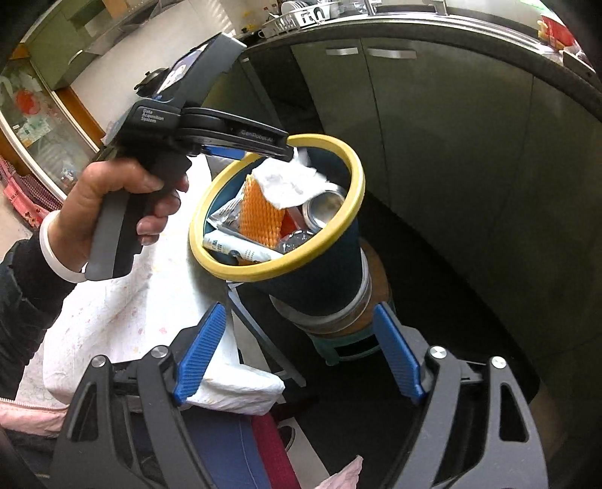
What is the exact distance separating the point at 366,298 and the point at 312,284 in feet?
0.716

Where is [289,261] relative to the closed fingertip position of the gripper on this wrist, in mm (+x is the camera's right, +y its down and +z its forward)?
(-9, -24, 69)

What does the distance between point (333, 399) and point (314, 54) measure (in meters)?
1.105

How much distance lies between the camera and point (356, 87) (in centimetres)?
52.5

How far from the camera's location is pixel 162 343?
165 mm

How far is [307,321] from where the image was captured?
0.418 metres

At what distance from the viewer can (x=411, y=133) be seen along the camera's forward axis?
473 mm

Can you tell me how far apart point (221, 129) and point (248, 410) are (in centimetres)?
28.9

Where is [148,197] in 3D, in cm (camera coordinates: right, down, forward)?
(-11.0, -3.6, 14.0)

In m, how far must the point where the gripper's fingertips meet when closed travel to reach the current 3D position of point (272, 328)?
0.763

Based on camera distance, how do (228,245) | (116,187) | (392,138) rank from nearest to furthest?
(116,187) < (228,245) < (392,138)

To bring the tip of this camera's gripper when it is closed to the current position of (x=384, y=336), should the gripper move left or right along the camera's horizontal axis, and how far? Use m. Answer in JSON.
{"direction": "right", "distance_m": 0.040}

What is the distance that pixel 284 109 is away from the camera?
1154mm

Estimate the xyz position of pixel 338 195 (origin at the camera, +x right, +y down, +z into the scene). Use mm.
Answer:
(47, -61, 265)

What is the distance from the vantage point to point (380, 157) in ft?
2.267

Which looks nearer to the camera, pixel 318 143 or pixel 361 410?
pixel 318 143

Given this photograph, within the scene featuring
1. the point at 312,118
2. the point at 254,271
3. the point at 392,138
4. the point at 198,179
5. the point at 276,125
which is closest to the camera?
the point at 254,271

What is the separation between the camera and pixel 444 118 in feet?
1.133

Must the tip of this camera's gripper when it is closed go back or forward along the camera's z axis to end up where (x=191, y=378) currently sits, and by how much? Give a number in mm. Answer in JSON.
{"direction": "back", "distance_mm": 57}

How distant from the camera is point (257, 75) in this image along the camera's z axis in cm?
109.2

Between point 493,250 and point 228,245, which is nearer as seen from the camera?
point 228,245

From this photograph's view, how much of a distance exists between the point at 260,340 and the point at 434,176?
25.21 inches

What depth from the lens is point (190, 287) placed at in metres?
0.238

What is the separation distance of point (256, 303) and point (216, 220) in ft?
2.206

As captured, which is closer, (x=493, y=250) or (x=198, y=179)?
(x=198, y=179)

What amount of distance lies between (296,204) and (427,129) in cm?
39.7

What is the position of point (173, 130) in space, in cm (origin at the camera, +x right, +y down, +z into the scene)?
(-7.6, -7.1, 11.3)
